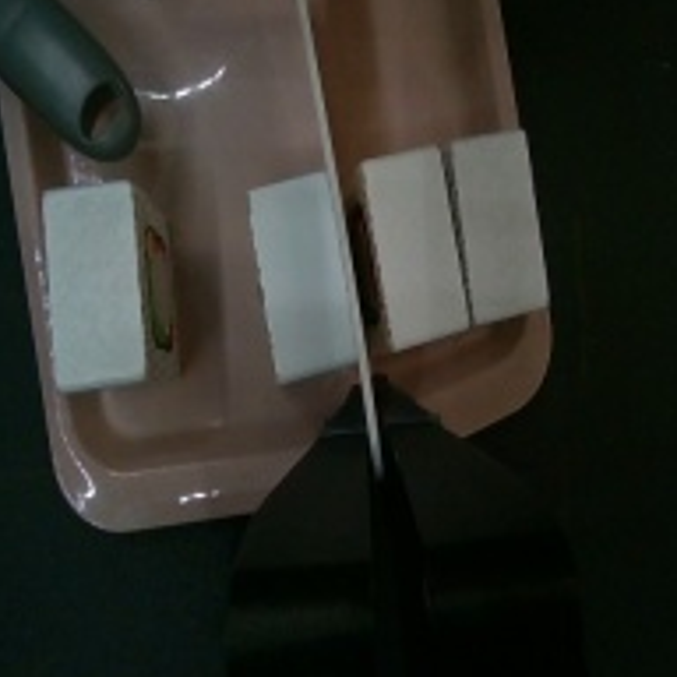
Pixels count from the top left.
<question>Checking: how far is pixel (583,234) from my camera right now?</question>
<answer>17.5 cm.</answer>
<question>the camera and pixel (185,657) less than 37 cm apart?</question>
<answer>Yes.</answer>
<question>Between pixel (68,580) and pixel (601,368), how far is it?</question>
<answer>16.9 cm.</answer>
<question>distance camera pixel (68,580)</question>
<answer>16.3 cm.</answer>
